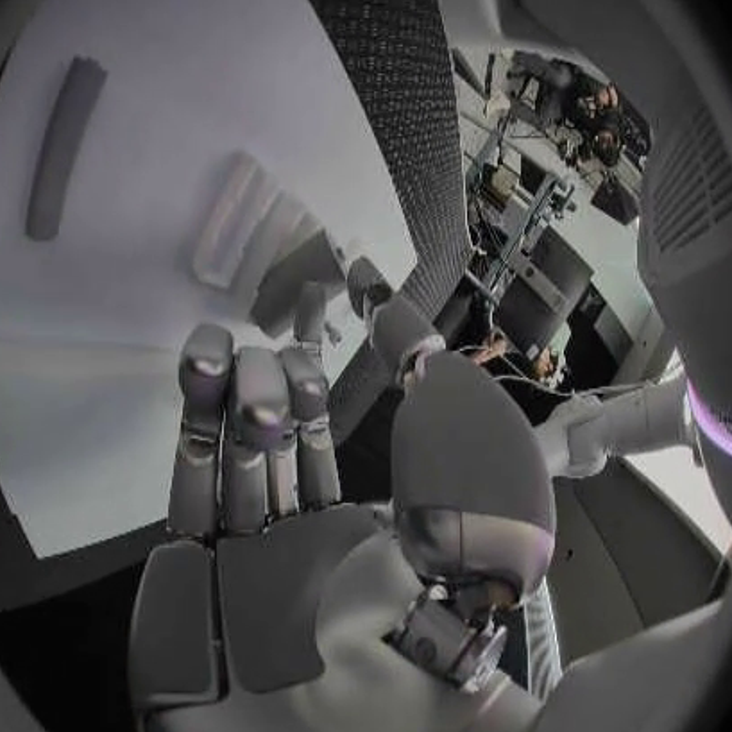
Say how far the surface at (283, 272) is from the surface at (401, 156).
0.133 m.
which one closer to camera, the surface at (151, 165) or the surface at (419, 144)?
The surface at (151, 165).
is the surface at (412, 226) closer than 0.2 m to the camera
Nope.
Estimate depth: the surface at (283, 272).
0.141 m.
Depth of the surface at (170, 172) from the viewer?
0.067 m.
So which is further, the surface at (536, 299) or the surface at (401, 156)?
The surface at (536, 299).
